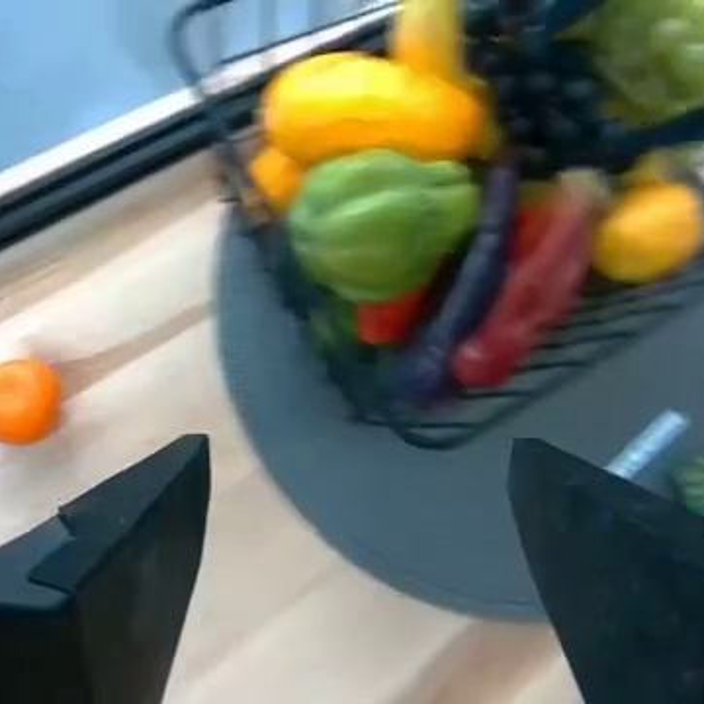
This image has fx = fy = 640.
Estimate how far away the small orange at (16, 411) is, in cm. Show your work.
Physical size: about 4.4 cm
Endpoints: (16, 356), (16, 444)
Apparent size = 444 - 356 = 88 px
Depth = focal length * physical size / apparent size = 640 * 4.4 / 88 = 32.0 cm
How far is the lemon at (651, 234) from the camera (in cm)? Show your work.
Physical size: about 5.5 cm
Endpoints: (651, 182), (651, 280)
Apparent size = 280 - 182 = 98 px
Depth = focal length * physical size / apparent size = 640 * 5.5 / 98 = 35.9 cm
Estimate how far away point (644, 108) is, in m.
0.336
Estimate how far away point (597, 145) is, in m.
0.341
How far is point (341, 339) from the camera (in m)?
0.342
